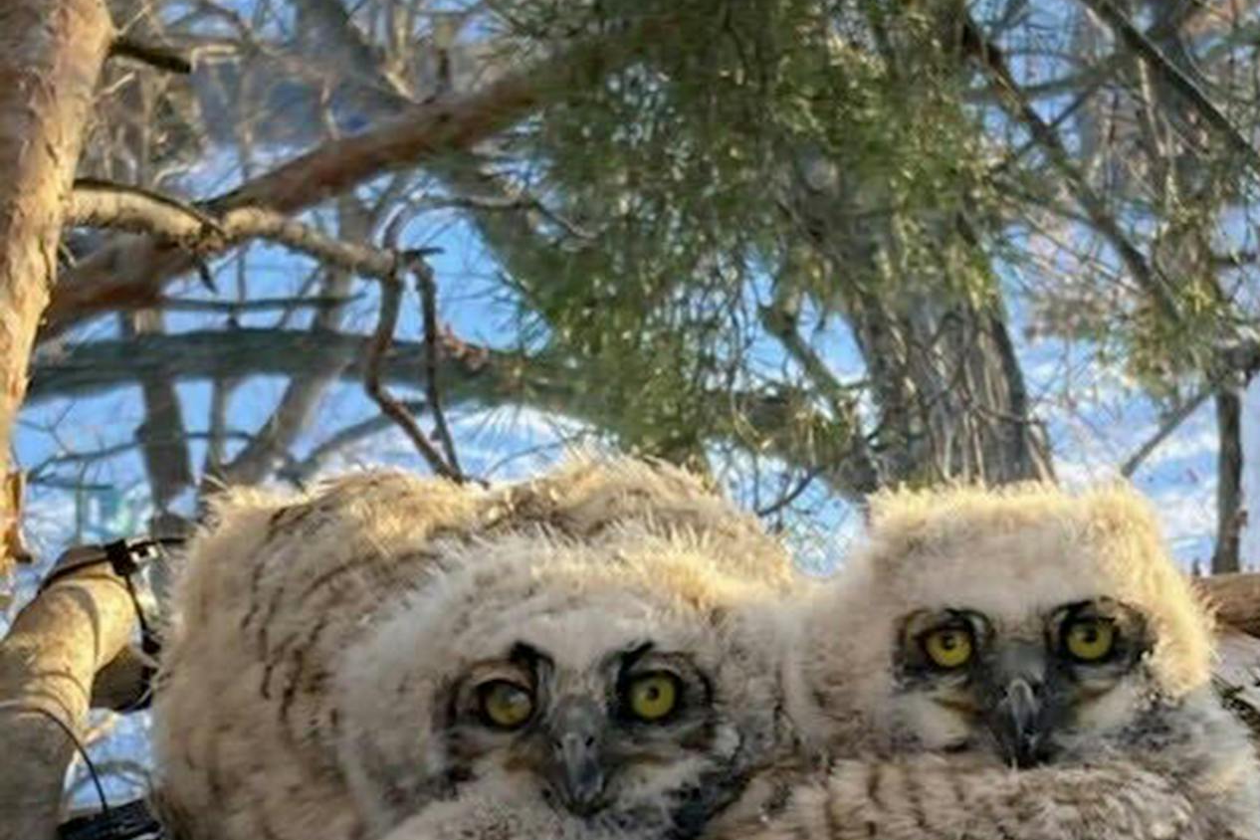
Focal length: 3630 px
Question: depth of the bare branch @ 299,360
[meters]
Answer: 3.56 m

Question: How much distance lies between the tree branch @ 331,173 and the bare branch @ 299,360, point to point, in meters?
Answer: 1.14 m

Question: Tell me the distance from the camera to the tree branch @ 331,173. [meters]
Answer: 2.43 m

